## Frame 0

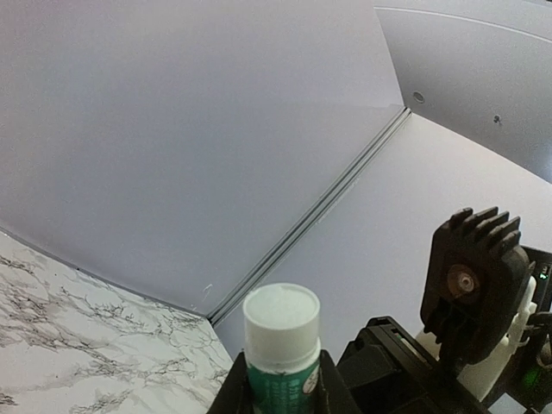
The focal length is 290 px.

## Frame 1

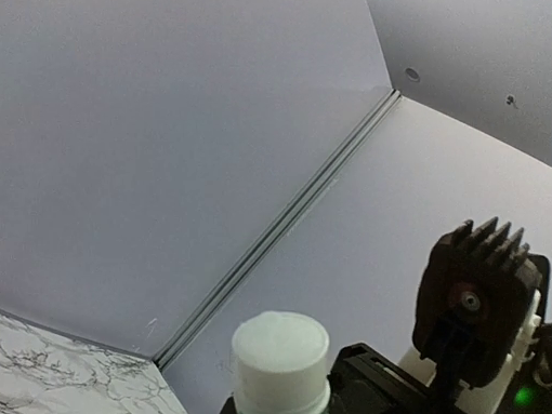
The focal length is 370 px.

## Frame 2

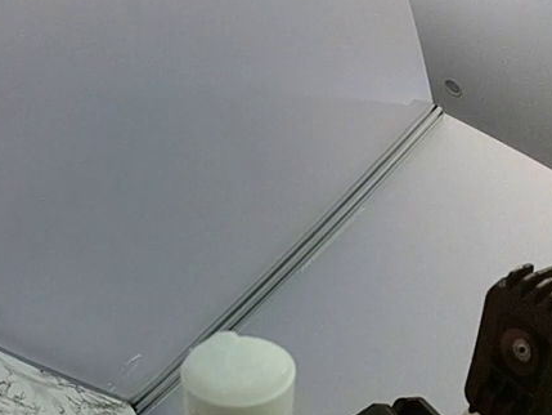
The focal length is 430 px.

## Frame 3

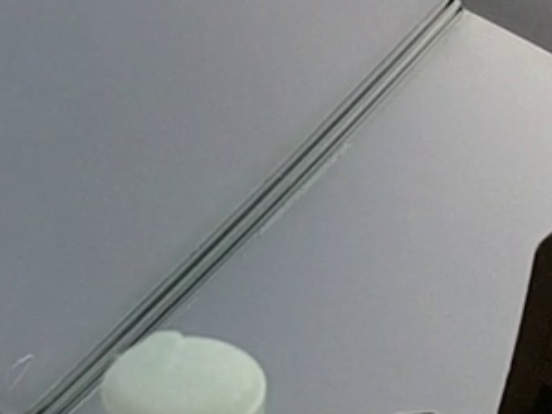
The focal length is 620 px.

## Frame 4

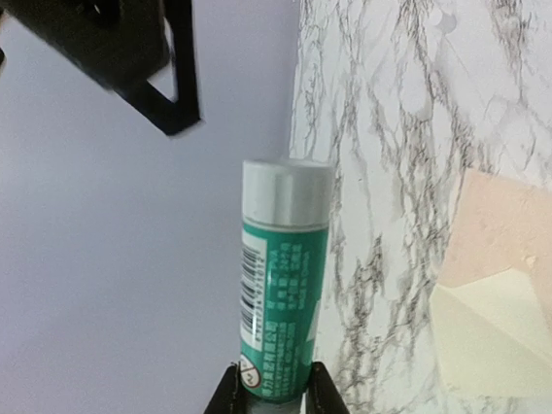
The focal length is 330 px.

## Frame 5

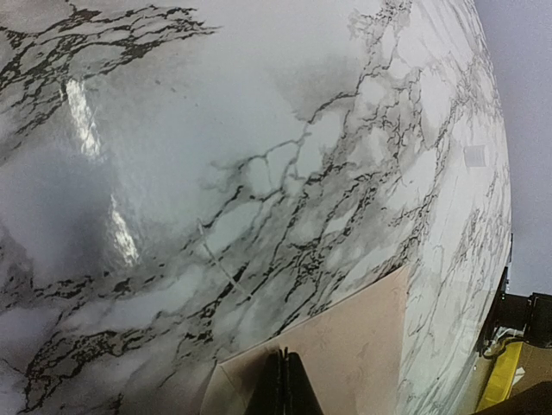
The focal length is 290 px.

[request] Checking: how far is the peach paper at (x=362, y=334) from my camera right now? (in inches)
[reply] The peach paper at (x=362, y=334) appears at a camera distance of 5.1 inches.
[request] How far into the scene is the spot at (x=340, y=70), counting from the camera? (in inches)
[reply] Relative to the camera, the spot at (x=340, y=70) sits at a depth of 4.4 inches.
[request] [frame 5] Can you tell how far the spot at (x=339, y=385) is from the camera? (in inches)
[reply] The spot at (x=339, y=385) appears at a camera distance of 4.8 inches.
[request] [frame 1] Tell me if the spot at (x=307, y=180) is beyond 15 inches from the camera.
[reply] Yes
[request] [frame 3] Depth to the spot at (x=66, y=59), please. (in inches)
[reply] The spot at (x=66, y=59) lies at roughly 23.0 inches from the camera.
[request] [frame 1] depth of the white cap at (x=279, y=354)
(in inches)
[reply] In camera coordinates, the white cap at (x=279, y=354) has a depth of 2.4 inches.
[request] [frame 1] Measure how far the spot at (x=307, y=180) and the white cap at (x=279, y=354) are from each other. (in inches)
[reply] The straight-line distance between the spot at (x=307, y=180) and the white cap at (x=279, y=354) is 33.4 inches.
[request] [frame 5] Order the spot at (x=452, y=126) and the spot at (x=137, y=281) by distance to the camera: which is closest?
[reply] Of the spot at (x=452, y=126) and the spot at (x=137, y=281), nearest the camera position is the spot at (x=137, y=281).
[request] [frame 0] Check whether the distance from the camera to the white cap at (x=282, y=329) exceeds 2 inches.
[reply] Yes
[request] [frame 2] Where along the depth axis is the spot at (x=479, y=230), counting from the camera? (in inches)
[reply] From the look of it, the spot at (x=479, y=230) is 30.5 inches from the camera.
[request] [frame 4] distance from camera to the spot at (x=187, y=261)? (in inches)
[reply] Relative to the camera, the spot at (x=187, y=261) sits at a depth of 25.5 inches.
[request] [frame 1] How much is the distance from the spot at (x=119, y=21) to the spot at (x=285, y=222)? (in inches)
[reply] The vector from the spot at (x=119, y=21) to the spot at (x=285, y=222) has a length of 23.2 inches.
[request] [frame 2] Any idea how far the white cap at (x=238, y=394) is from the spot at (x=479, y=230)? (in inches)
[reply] The estimated distance from the spot at (x=479, y=230) to the white cap at (x=238, y=394) is 32.3 inches.
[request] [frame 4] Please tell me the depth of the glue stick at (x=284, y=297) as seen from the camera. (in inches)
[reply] The camera is separated from the glue stick at (x=284, y=297) by 2.6 inches.
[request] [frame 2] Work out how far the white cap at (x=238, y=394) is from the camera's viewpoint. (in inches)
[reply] From the lens, the white cap at (x=238, y=394) is about 2.3 inches away.
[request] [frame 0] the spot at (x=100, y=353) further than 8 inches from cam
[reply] Yes
